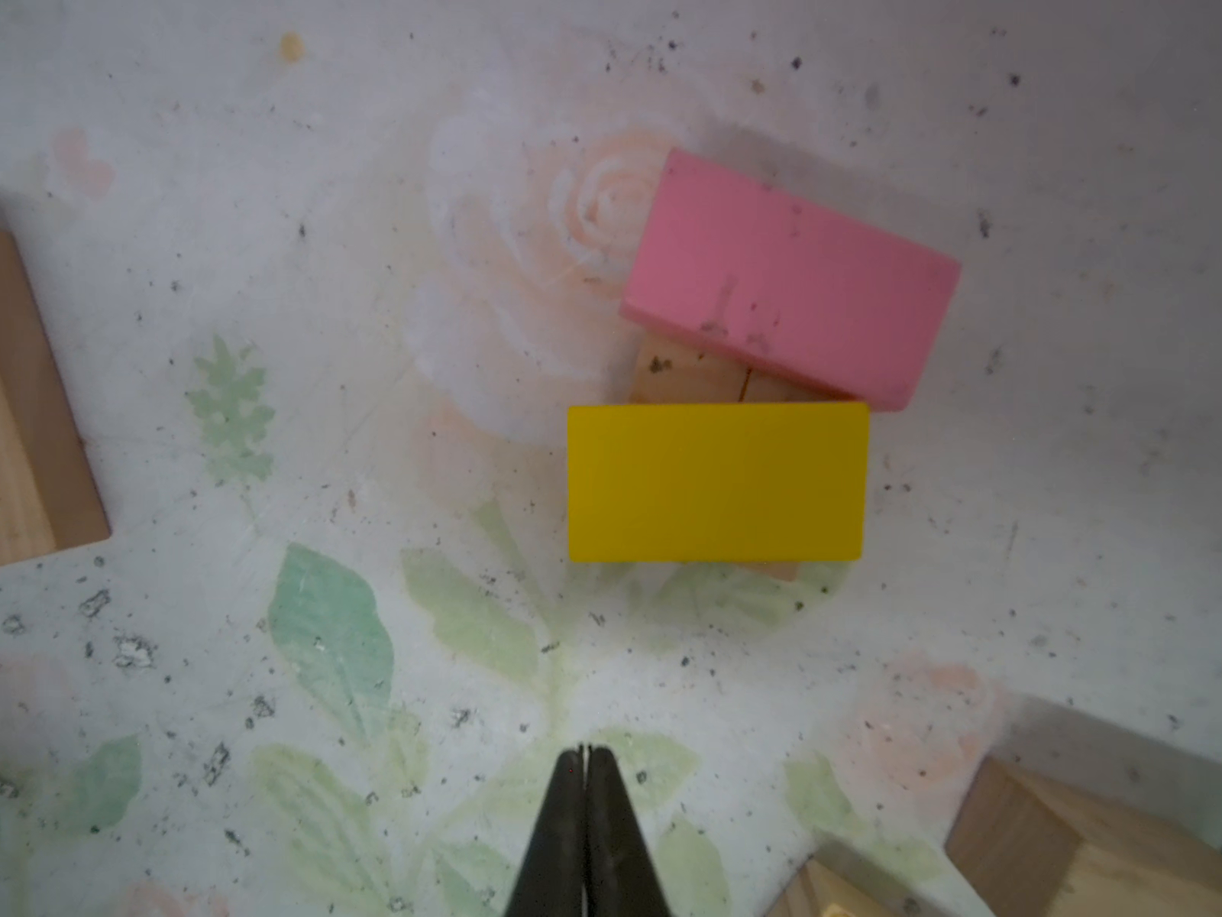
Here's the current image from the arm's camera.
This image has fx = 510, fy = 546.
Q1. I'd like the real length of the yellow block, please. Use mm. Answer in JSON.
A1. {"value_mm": 60}

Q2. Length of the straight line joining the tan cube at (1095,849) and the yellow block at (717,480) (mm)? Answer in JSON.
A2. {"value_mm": 114}

